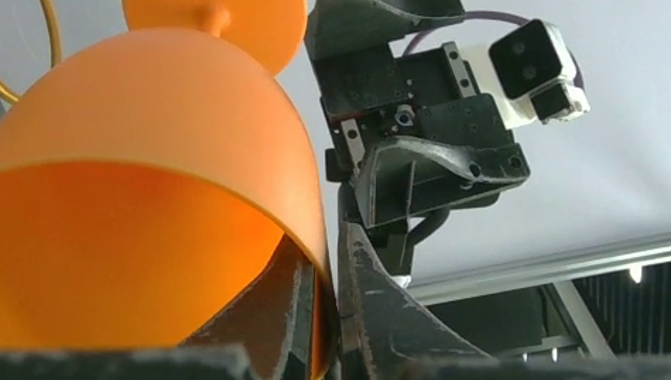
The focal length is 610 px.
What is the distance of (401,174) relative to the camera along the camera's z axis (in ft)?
1.042

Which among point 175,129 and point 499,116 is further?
point 499,116

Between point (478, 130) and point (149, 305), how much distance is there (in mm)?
250

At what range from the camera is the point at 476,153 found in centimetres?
33.8

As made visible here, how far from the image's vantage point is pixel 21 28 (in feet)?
2.469

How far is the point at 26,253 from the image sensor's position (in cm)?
14.6

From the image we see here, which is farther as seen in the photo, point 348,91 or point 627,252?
point 627,252

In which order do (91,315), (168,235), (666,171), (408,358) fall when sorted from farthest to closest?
1. (666,171)
2. (168,235)
3. (91,315)
4. (408,358)

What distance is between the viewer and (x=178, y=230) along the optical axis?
0.568ft

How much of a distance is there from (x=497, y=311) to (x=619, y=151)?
1.215 ft

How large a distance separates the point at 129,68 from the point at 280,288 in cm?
5.7

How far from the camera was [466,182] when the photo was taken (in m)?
0.348

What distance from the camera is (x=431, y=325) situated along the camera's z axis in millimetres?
84

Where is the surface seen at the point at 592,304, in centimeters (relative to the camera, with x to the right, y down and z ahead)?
(199.0, 88.1, 475.1)

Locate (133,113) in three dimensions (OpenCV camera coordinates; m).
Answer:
(-0.036, -0.014, 0.109)

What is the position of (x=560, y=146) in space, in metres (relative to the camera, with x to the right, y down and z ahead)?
(0.319, -0.063, 0.860)

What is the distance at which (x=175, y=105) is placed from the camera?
0.114m

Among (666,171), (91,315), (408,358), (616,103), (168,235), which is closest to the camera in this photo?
(408,358)

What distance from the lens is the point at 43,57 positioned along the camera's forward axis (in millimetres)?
771

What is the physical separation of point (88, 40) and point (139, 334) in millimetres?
711

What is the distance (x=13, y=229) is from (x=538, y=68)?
0.321 m

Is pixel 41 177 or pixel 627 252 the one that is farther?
pixel 627 252

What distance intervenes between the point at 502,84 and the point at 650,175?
61.2cm
